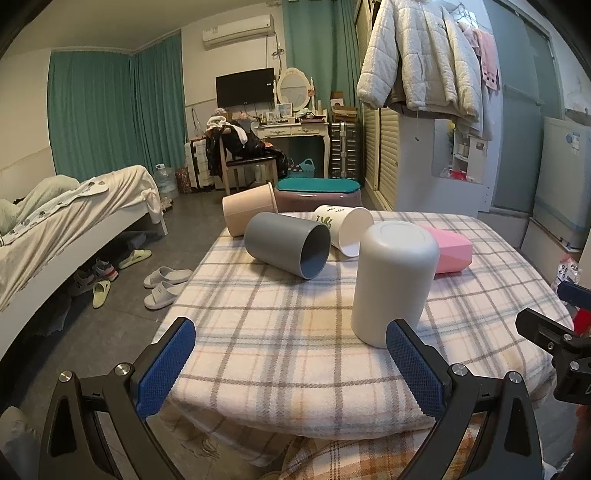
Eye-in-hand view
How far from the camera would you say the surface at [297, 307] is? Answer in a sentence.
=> The distance between the lens and the surface at [297, 307] is 25 cm.
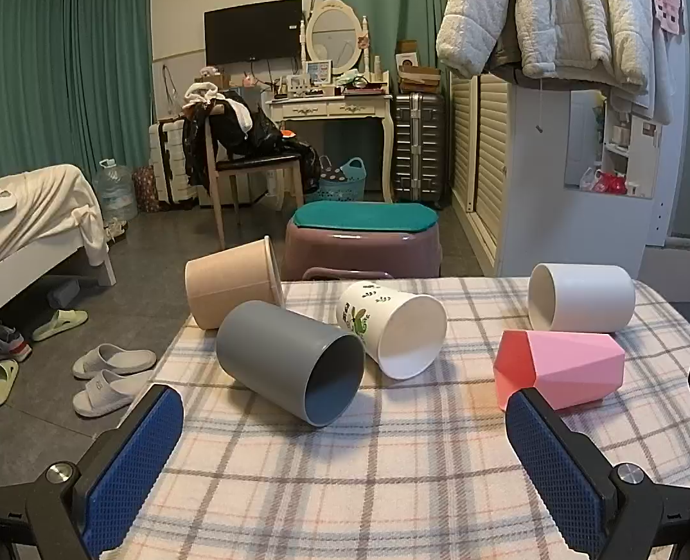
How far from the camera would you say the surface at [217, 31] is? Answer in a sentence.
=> The distance between the lens and the surface at [217, 31] is 234 cm.
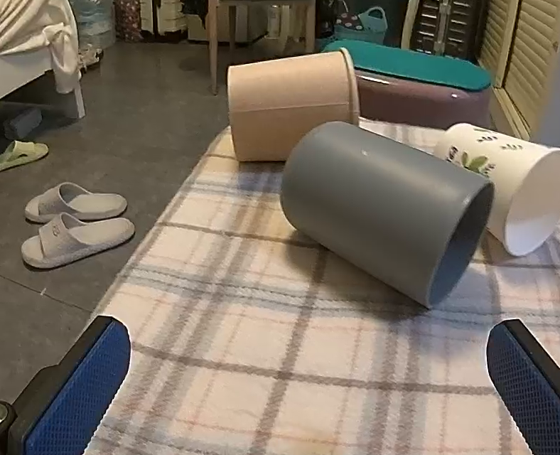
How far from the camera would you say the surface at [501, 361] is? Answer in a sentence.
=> The distance between the lens and the surface at [501, 361] is 10 cm.
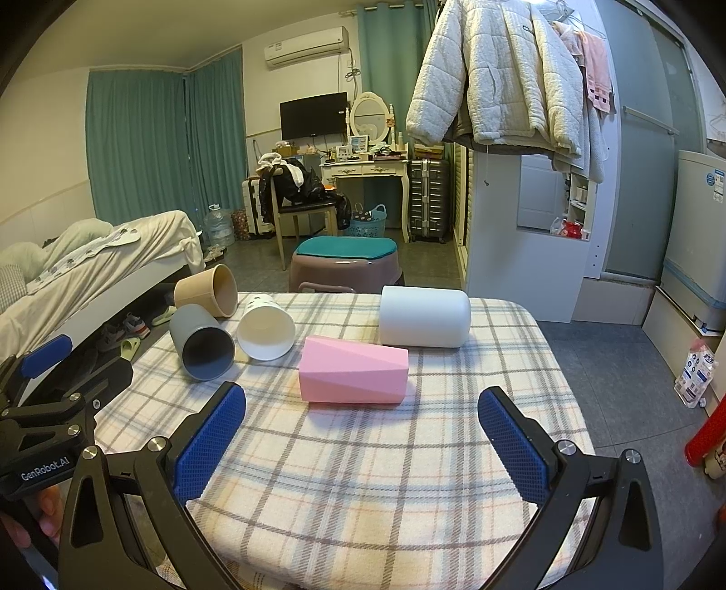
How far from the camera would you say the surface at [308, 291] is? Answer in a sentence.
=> The distance between the lens and the surface at [308, 291] is 82 cm.
